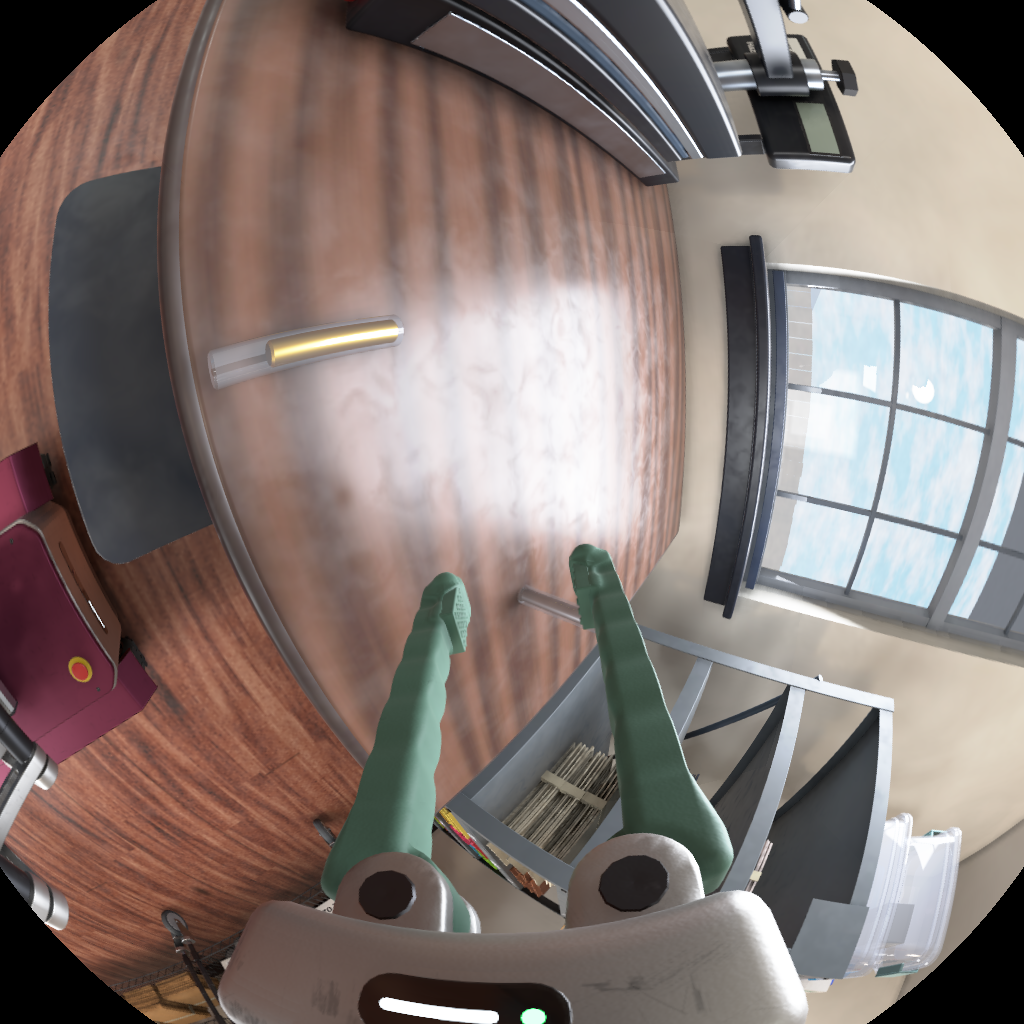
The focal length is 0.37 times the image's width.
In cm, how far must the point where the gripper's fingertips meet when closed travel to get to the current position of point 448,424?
12.0

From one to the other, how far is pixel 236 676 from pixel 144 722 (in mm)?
319

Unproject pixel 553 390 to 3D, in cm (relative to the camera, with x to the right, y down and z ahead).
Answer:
(3.6, -10.6, 31.6)

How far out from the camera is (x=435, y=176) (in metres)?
0.173

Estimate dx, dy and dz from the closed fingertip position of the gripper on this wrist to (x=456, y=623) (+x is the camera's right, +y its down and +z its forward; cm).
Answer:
(-2.4, 0.8, -3.4)

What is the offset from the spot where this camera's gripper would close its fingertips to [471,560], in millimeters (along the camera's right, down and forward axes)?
(-33, 2, 108)

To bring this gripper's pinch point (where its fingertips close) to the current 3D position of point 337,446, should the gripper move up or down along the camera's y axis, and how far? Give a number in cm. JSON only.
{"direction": "up", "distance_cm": 6.8}

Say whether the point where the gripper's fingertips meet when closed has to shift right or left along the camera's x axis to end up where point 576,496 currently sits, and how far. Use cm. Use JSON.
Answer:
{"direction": "right", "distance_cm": 6.3}

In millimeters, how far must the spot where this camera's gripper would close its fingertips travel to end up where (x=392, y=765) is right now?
112

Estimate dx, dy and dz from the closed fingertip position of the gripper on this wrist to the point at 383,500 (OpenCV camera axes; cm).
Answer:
(-7.8, -4.1, 3.9)

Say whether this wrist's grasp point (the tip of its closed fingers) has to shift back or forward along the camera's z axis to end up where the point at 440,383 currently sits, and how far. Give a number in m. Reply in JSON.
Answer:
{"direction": "forward", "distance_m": 0.053}

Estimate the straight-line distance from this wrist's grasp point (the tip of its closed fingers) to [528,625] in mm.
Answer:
206

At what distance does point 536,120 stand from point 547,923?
2252mm

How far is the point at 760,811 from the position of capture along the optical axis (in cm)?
29.8

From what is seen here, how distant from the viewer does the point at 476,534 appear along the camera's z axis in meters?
0.277

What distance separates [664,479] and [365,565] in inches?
21.54

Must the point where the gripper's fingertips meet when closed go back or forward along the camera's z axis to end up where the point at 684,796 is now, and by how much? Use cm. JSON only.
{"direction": "back", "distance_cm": 12.7}

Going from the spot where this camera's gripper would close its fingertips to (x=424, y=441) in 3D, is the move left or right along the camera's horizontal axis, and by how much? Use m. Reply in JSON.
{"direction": "left", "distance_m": 0.057}

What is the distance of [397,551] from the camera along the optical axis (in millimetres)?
224

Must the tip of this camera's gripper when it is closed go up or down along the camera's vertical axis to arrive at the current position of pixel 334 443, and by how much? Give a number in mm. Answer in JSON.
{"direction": "up", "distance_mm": 69}
